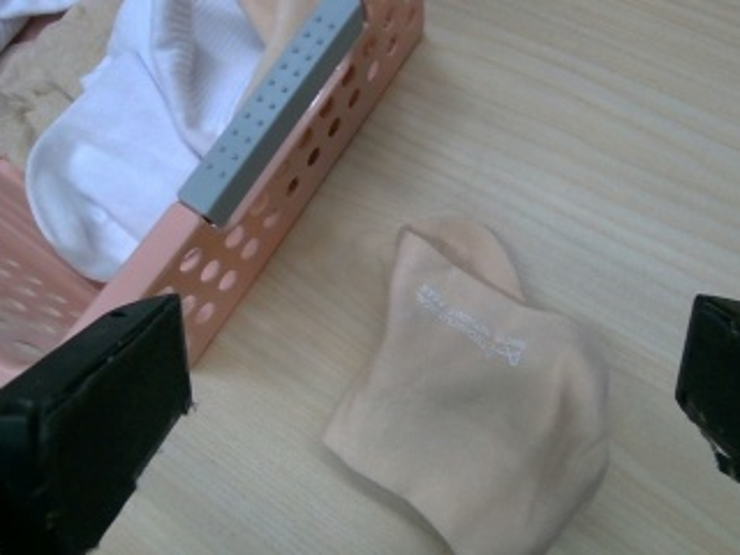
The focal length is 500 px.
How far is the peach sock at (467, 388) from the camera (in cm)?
17.0
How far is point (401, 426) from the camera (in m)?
0.180
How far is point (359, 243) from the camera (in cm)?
21.5
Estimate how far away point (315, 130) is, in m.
0.189
